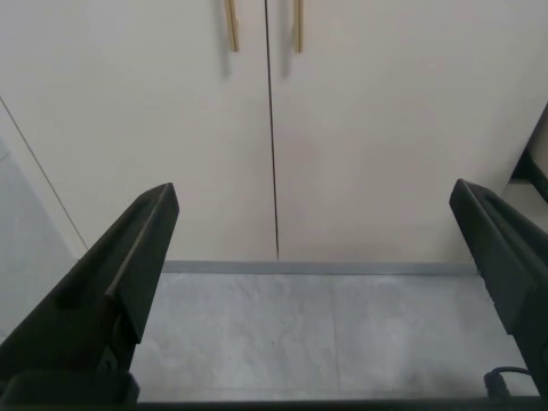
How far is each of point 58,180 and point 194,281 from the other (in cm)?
38.9

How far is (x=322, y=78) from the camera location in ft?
1.72

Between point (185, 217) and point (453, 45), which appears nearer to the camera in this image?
point (453, 45)

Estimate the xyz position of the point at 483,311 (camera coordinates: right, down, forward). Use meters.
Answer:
(0.489, 0.247, 0.826)

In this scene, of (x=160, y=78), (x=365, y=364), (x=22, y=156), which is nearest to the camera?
(x=160, y=78)

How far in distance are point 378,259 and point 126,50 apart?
619mm

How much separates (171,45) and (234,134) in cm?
15.9

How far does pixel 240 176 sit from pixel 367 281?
0.45 meters

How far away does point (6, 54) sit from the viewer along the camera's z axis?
20.72 inches

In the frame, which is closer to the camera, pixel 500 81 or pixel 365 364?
pixel 500 81

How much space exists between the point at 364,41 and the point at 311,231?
380mm

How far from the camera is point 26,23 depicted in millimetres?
496

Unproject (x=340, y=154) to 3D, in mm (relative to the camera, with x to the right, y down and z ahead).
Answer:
(113, -86, 616)

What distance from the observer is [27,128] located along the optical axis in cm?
61.1

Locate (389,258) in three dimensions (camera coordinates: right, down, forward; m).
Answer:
(0.255, 0.116, 0.796)

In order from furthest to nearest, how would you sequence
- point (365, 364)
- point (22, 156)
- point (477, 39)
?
point (365, 364)
point (22, 156)
point (477, 39)

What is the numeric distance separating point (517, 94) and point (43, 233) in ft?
2.84

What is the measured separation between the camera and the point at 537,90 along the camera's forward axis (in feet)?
1.69

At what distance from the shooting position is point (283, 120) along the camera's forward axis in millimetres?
575

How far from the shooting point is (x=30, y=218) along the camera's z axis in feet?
2.29

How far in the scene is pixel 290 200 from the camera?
0.69 metres

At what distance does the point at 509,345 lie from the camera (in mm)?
767

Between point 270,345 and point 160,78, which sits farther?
point 270,345
